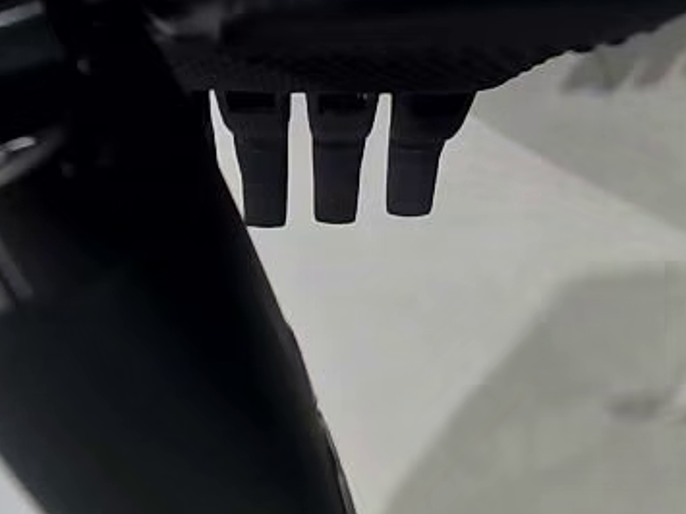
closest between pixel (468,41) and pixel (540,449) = pixel (468,41)
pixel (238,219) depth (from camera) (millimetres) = 76
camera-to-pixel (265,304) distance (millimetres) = 82
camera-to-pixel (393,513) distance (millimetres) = 469
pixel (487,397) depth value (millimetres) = 508
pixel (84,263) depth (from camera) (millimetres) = 61
